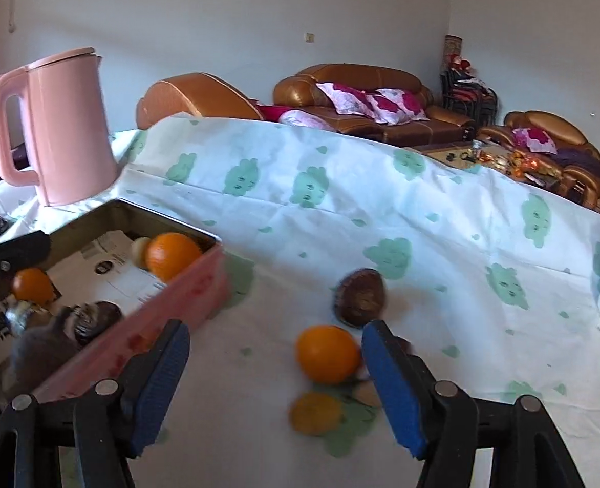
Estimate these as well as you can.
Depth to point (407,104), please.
Around 269.7 cm.

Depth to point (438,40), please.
Around 335.7 cm.

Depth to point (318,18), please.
Around 239.6 cm.

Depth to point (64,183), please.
Around 33.8 cm.

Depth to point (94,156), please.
Around 36.1 cm.

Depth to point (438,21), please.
Around 319.9 cm.

